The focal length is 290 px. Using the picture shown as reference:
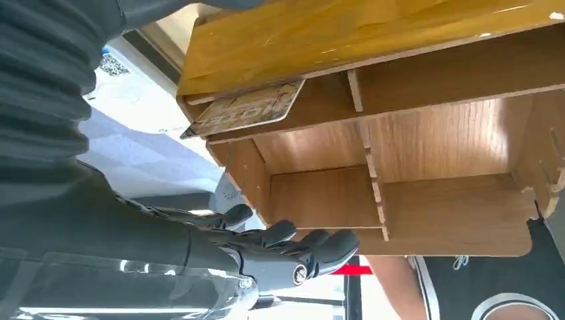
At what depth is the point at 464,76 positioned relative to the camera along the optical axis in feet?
0.448

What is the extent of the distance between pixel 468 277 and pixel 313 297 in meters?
3.296

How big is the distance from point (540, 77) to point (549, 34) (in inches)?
0.99

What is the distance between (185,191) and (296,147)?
352.8 cm

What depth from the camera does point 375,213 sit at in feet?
0.719

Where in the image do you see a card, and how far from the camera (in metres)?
(245, 109), 0.135 metres

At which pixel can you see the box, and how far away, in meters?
(440, 141), 0.207 meters

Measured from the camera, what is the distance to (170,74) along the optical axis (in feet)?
0.744

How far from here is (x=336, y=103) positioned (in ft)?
0.521

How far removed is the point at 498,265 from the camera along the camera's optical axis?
66.0 centimetres

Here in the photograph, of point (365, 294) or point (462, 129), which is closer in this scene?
point (462, 129)

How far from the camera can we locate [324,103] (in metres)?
0.162

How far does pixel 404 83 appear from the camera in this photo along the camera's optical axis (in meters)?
0.147

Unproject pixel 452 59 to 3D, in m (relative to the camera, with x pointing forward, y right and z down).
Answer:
(0.143, 0.085, -0.052)

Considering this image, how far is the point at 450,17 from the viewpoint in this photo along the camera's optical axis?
0.115 m

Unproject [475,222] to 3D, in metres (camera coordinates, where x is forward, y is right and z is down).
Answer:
(0.212, 0.143, 0.045)

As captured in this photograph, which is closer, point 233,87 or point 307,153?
point 233,87

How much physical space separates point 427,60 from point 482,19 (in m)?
0.039

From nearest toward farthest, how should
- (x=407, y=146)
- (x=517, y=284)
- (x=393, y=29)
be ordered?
(x=393, y=29) → (x=407, y=146) → (x=517, y=284)
